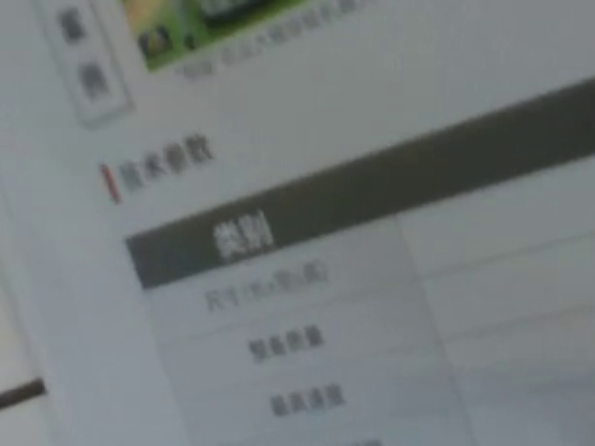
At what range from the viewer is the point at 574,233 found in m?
0.120

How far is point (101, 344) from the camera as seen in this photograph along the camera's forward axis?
0.500 feet

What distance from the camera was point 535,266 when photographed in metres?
0.123

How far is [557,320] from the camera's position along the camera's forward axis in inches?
4.84

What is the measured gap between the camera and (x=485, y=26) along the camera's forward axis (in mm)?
121

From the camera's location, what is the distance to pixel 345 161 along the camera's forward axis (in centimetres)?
13.0

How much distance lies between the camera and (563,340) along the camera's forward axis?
0.123m

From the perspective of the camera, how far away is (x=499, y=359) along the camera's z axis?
0.415 feet
